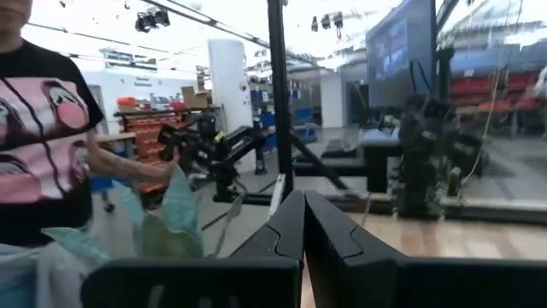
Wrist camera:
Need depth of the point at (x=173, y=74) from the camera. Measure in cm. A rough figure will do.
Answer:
437 cm
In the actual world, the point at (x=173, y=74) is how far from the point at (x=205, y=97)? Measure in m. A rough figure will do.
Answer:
0.75 m
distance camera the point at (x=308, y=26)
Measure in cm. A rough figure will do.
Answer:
468 cm
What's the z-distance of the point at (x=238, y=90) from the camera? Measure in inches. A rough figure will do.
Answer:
167 in
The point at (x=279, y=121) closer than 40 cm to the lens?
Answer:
no
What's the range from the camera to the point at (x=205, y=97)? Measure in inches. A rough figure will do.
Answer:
162 in
